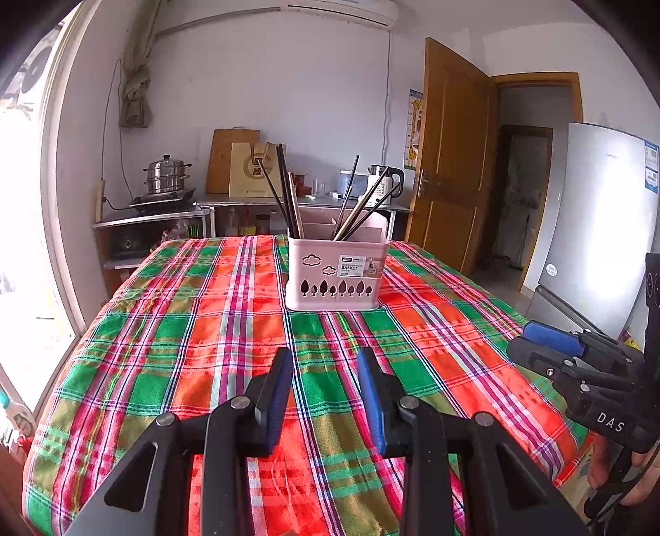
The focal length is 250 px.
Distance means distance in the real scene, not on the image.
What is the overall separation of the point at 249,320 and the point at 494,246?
369.5 cm

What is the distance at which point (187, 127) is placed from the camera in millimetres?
1221

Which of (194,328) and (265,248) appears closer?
(194,328)

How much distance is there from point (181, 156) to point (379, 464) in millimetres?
1815

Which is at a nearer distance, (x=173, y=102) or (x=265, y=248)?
(x=265, y=248)

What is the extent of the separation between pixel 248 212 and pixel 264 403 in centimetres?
157.7

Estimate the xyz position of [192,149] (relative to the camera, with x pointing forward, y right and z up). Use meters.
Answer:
(1.306, -0.878, 0.911)

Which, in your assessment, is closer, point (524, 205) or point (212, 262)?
point (212, 262)

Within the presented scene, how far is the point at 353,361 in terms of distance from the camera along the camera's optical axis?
0.288m

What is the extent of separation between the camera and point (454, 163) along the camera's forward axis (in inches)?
53.78

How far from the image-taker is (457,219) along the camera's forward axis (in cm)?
159.6

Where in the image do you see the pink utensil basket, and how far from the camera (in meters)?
[336,274], 0.365 meters

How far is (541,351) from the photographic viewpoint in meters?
0.118

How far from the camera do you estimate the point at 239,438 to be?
0.211 feet

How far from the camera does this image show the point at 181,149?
4.194 feet

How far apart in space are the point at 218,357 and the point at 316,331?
132 millimetres

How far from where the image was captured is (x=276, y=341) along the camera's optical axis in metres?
0.307

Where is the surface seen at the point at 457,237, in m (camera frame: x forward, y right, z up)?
(1.673, 0.965, 0.379)
